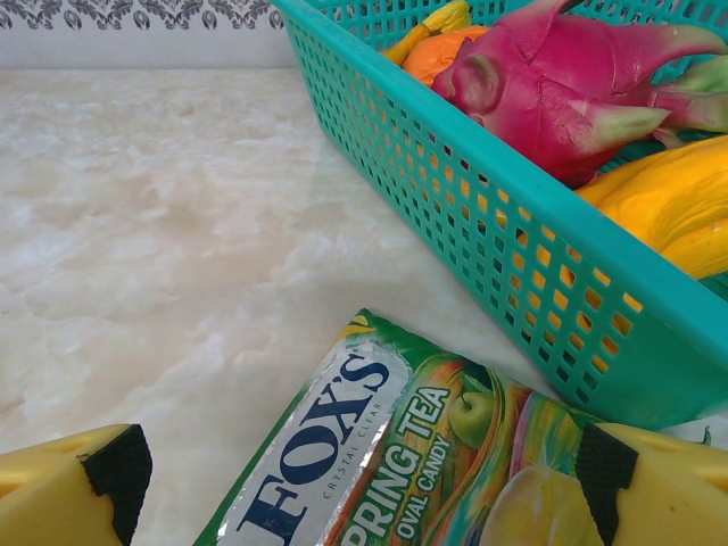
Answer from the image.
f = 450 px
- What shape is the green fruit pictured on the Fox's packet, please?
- Roughly round
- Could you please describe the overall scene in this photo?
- A teal-green plastic basket holding a pink dragon fruit and some yellow and orange items sits on a pale, marble-patterned surface. A green packet of Fox's candy lies beside it, between two yellow gripper fingers with black tips. A strip with a grey ornamental pattern is visible along the back.
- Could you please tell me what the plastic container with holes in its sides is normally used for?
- It is normally used for holding and carrying things such as fruit.
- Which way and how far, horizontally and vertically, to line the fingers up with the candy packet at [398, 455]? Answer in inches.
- 0.4 inches to the right and 1.8 inches down
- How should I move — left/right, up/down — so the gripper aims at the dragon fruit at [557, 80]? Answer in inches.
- 3.7 inches to the right and 2.6 inches up
